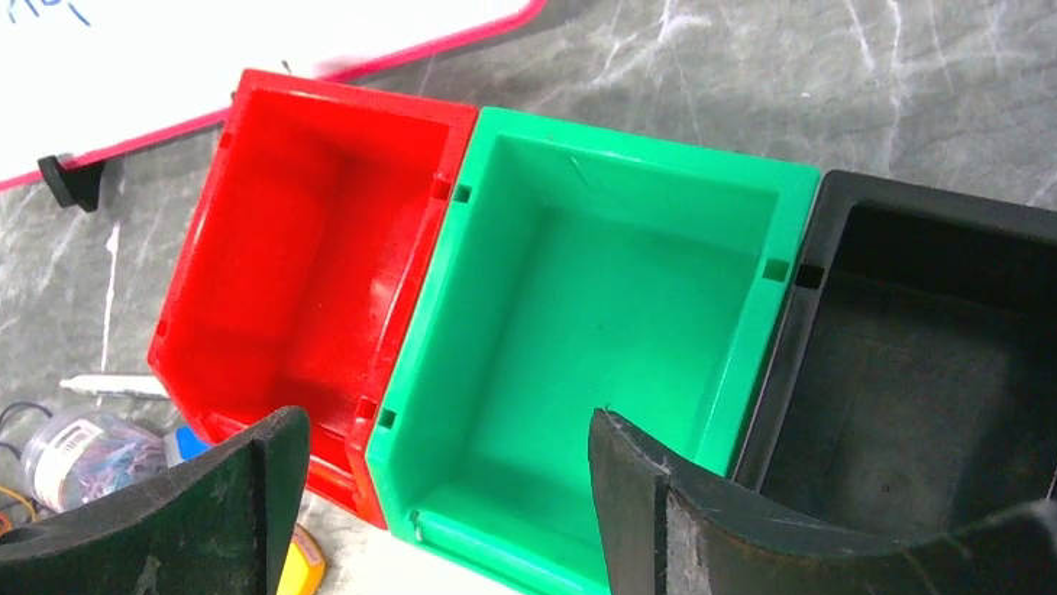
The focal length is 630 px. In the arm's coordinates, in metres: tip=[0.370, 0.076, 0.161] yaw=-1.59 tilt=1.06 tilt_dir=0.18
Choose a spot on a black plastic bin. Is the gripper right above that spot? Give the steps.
Black plastic bin: pixel (914, 420)
Where the gripper would land: (572, 432)
Gap right in the picture ≈ 0.136 m
Gap up in the picture ≈ 0.004 m
Picture right, in the arm's axes = (cos(yaw), sin(yaw)) = (cos(-1.59), sin(-1.59)) = (-0.019, -1.000)
Picture up, in the arm's axes = (-sin(yaw), cos(yaw)) = (1.000, -0.019)
Move = gap right · picture right + gap up · picture up = 0.136 · (-0.019, -1.000) + 0.004 · (1.000, -0.019) = (0.001, -0.136) m
Goal = tip + move = (0.370, 0.076) + (0.001, -0.136) = (0.371, -0.060) m
Length of the move = √(0.001² + (-0.136)²) = 0.136 m
Lined up (within 0.02 m)? 0.136 ≥ 0.02, so no
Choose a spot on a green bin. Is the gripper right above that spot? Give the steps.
Green bin: pixel (611, 271)
Where the gripper would land: (572, 432)
Gap right in the picture ≈ 0.021 m
Gap up in the picture ≈ 0.073 m
Picture right, in the arm's axes = (cos(yaw), sin(yaw)) = (cos(-1.59), sin(-1.59)) = (-0.019, -1.000)
Picture up, in the arm's axes = (-sin(yaw), cos(yaw)) = (1.000, -0.019)
Move = gap right · picture right + gap up · picture up = 0.021 · (-0.019, -1.000) + 0.073 · (1.000, -0.019) = (0.073, -0.022) m
Goal = tip + move = (0.370, 0.076) + (0.073, -0.022) = (0.443, 0.054) m
Length of the move = √(0.073² + (-0.022)²) = 0.076 m
Lined up (within 0.02 m)? 0.076 ≥ 0.02, so no
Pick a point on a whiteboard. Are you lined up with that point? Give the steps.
Whiteboard: pixel (15, 80)
Where the gripper would land: (572, 432)
Gap right in the picture ≈ -0.300 m
Gap up in the picture ≈ 0.198 m
Picture right, in the arm's axes = (cos(yaw), sin(yaw)) = (cos(-1.59), sin(-1.59)) = (-0.019, -1.000)
Picture up, in the arm's axes = (-sin(yaw), cos(yaw)) = (1.000, -0.019)
Move = gap right · picture right + gap up · picture up = -0.300 · (-0.019, -1.000) + 0.198 · (1.000, -0.019) = (0.204, 0.296) m
Goal = tip + move = (0.370, 0.076) + (0.204, 0.296) = (0.574, 0.372) m
Length of the move = √(0.204² + 0.296²) = 0.359 m
Lined up (within 0.02 m)? 0.359 ≥ 0.02, so no
